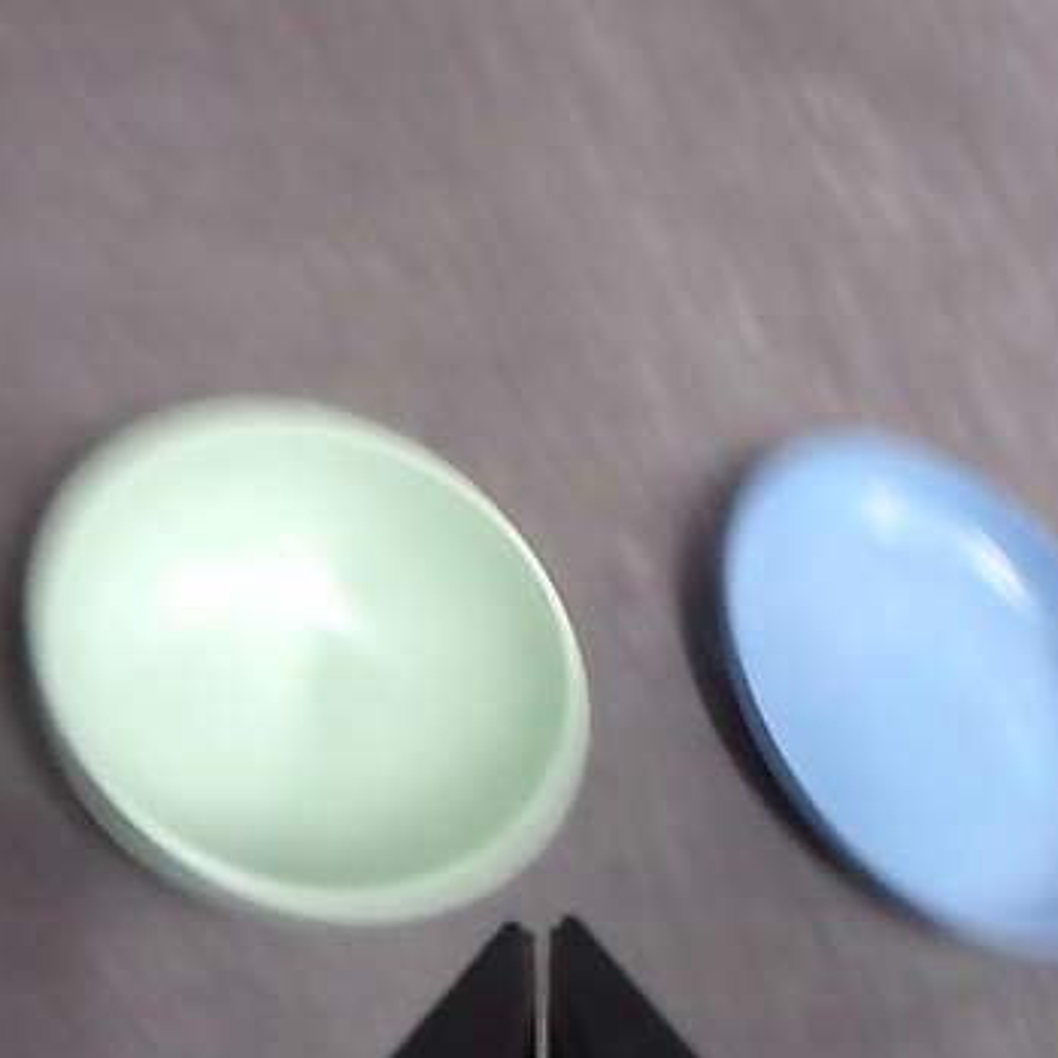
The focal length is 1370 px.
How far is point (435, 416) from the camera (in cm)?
45.6
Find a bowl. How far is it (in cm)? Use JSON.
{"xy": [310, 662], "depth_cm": 37.4}
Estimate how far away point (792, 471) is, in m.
0.496
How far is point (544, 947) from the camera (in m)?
0.347
